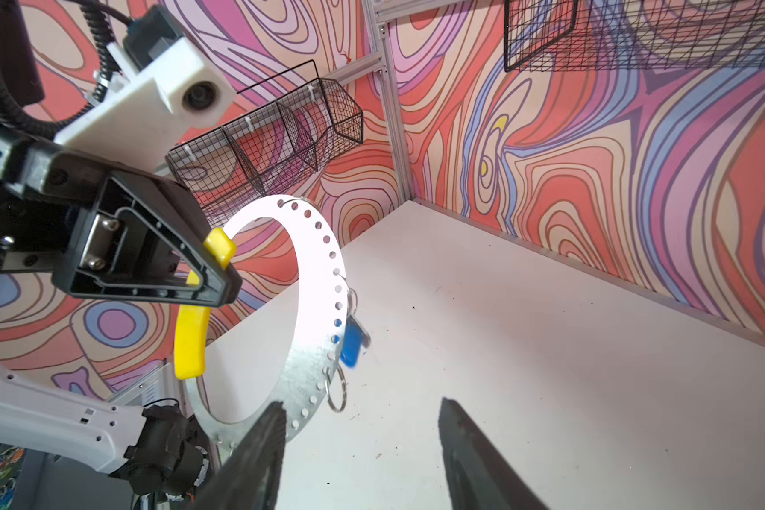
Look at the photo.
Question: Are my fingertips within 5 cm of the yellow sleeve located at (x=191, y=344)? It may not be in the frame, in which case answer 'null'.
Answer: no

